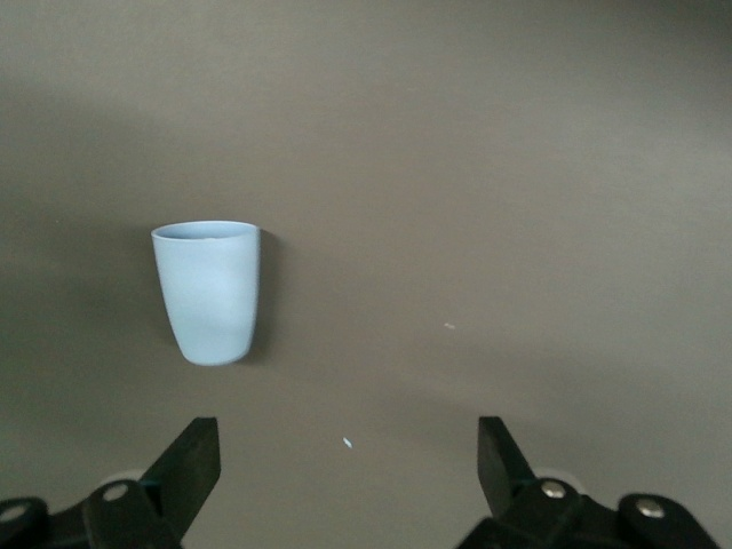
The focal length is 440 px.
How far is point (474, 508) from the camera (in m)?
0.442
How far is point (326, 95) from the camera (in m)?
0.366
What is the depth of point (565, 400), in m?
0.419
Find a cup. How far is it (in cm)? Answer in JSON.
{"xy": [207, 260], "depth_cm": 34.5}
